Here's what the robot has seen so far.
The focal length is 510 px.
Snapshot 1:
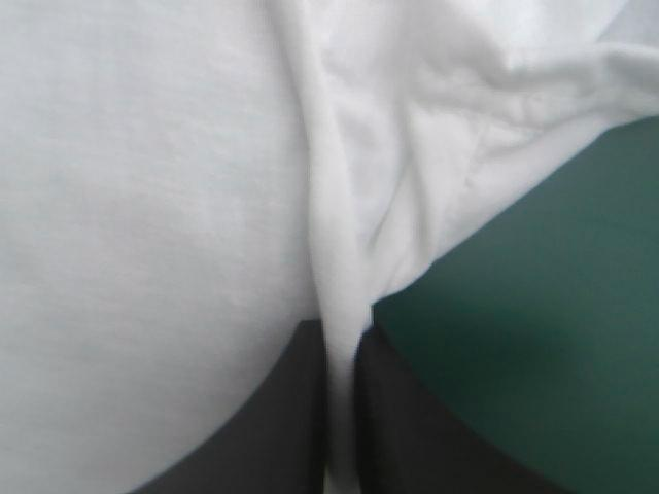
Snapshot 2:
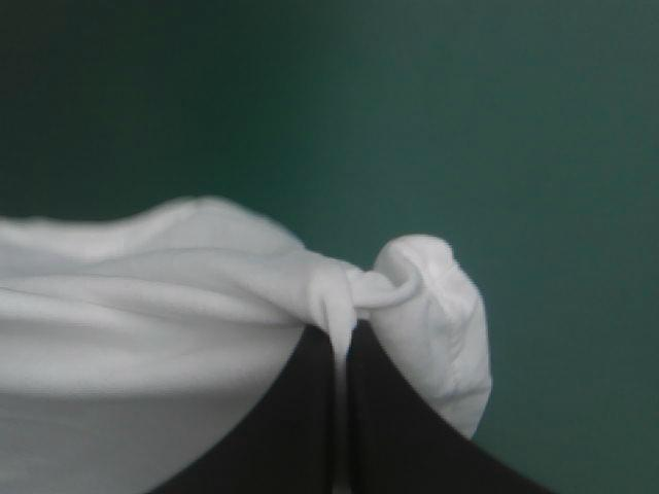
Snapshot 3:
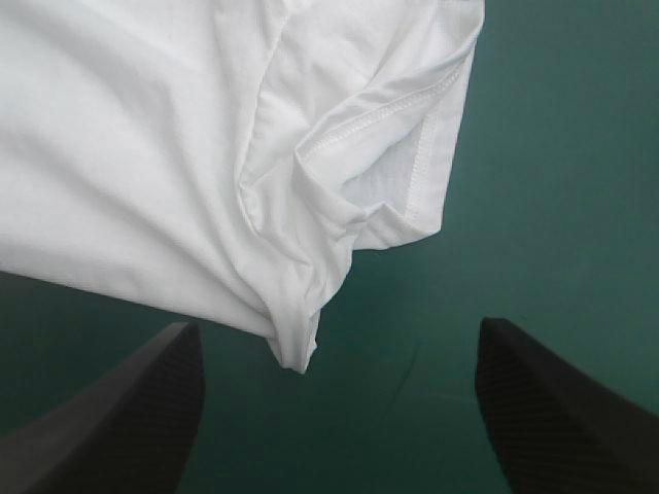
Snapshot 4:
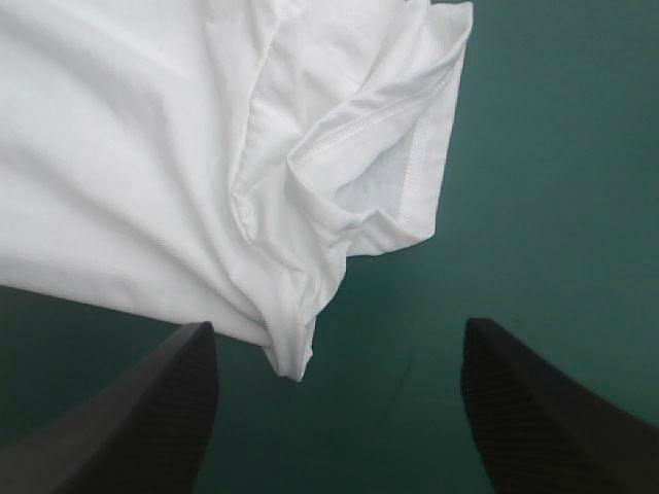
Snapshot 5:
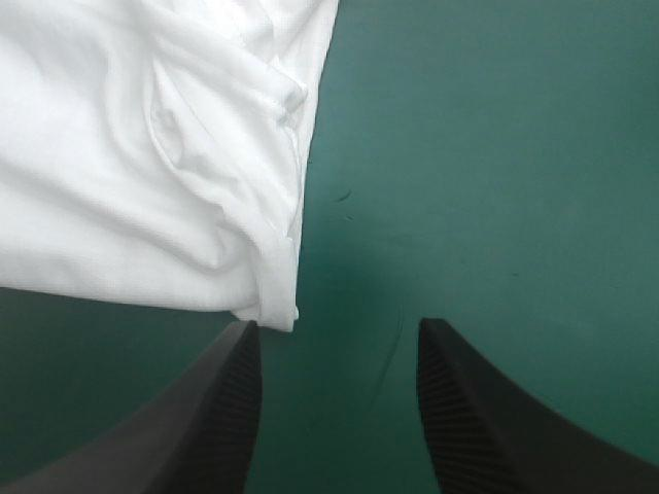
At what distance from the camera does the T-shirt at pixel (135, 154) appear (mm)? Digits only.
221
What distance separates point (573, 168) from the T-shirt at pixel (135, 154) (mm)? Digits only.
202
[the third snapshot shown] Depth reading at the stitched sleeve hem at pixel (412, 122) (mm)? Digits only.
253
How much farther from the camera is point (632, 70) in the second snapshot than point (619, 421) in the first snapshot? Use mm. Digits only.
261
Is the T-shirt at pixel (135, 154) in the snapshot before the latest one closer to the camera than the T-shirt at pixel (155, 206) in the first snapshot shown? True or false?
false
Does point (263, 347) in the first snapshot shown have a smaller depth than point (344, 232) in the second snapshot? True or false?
true
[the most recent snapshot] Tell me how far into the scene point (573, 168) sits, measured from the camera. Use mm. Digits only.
246
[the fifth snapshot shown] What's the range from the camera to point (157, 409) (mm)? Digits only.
82
